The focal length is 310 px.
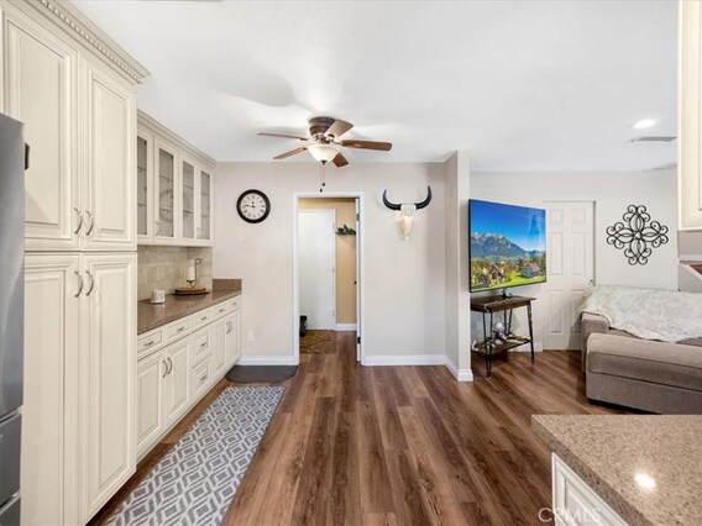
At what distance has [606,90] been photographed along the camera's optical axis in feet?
7.12

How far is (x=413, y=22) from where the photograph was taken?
149cm

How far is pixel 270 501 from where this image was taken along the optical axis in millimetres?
1724

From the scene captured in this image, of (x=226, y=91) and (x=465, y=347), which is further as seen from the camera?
(x=465, y=347)

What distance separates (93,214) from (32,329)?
574 mm

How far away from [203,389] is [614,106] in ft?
13.6

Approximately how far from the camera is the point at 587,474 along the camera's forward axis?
708 mm

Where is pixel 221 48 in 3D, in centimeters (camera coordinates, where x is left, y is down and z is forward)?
(71, -117, 166)

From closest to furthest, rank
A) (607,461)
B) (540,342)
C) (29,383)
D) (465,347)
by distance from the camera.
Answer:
1. (607,461)
2. (29,383)
3. (465,347)
4. (540,342)

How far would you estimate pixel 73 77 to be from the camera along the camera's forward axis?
1.37 metres

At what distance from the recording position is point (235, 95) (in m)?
2.16

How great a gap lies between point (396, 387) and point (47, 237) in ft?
9.71

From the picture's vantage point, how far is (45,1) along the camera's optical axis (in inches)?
48.7

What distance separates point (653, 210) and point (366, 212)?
400cm

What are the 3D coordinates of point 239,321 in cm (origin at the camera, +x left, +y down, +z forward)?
(136, 71, 370)

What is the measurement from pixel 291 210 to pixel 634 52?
312cm

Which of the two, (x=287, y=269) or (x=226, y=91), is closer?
(x=226, y=91)

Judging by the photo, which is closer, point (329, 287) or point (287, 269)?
point (287, 269)

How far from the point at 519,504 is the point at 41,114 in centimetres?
300

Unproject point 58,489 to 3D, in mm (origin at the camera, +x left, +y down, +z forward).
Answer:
(1273, 987, 1306)

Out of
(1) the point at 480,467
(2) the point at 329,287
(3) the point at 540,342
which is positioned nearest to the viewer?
(1) the point at 480,467

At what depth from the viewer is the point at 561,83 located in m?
2.05

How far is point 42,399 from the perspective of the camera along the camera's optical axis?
1234 mm
